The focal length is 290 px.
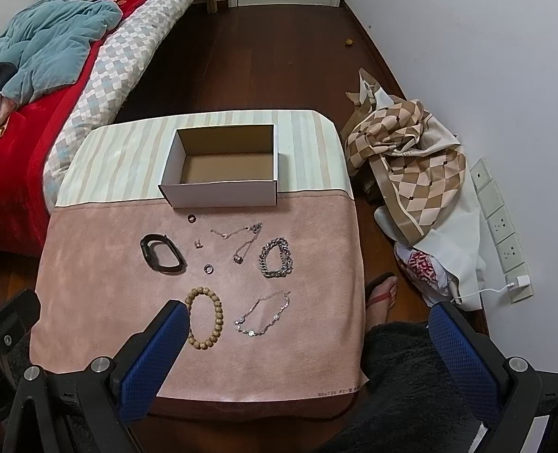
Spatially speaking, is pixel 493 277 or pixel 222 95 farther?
pixel 222 95

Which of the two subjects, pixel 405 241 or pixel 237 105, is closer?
pixel 405 241

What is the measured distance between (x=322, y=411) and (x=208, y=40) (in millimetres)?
2019

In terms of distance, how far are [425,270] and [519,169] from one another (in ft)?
1.284

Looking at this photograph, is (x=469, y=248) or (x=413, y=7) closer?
(x=469, y=248)

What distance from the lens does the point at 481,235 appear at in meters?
0.737

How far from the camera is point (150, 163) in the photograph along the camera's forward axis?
51.8 cm

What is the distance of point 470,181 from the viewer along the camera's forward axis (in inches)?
29.98

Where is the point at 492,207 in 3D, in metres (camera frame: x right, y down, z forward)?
(0.631, -0.053, 0.677)

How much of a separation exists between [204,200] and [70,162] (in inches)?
15.81

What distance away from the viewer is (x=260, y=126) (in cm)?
47.2

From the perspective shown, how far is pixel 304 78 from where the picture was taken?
53.19 inches

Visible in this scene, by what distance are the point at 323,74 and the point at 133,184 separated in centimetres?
125.2

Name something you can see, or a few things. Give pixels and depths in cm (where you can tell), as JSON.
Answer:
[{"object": "chunky silver chain bracelet", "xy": [275, 262]}, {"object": "wooden bead bracelet", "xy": [205, 316]}, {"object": "open white cardboard box", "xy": [223, 189], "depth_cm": 42.3}, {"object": "table", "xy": [79, 323], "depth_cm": 37.4}, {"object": "black wristband", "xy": [161, 254], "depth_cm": 43.4}, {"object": "thin silver chain", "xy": [262, 314]}]

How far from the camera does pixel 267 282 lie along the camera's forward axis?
0.415 m

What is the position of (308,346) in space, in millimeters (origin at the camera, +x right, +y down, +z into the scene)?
(38, 166, 371)

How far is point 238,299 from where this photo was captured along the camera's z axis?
40.3cm

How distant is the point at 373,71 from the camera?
140.7cm
